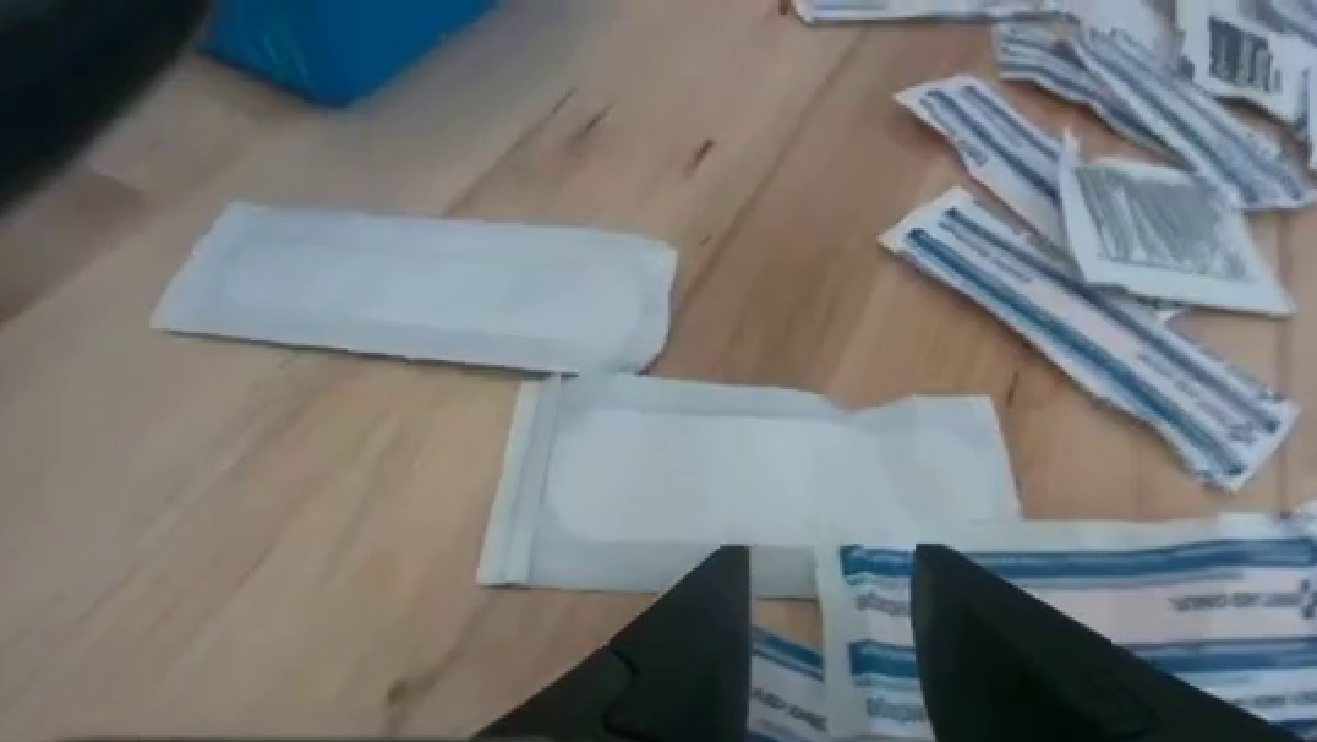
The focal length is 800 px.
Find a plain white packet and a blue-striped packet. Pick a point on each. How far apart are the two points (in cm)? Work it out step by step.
Plain white packet: at (468, 292), depth ≈ 15.2 cm
Blue-striped packet: at (1217, 415), depth ≈ 16.1 cm
Difference in the image plane ≈ 15.2 cm
Depth difference = 16.1 - 15.2 = 0.9 cm
Total distance = √(difference in the image plane² + depth difference²) = √(15.2² + 0.9²) = 15.2 cm
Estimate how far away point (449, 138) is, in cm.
17.8
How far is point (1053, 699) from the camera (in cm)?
6.6
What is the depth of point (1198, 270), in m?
0.184
